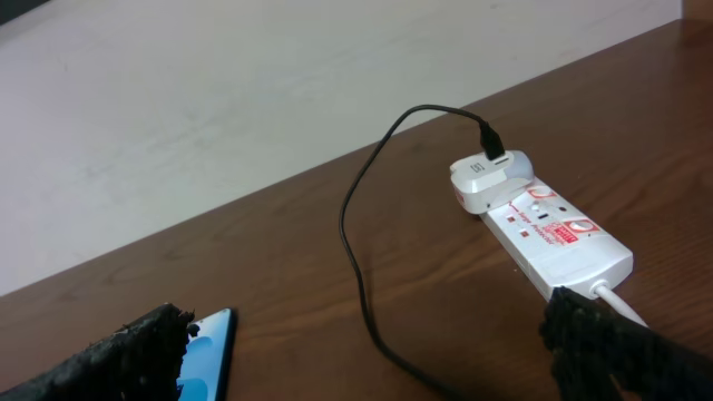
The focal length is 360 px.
Looking through the camera, the socket at x=557, y=241 is about 0.268 metres away.
To line the gripper up with the socket at x=557, y=241, it needs to move 0.151 metres right.
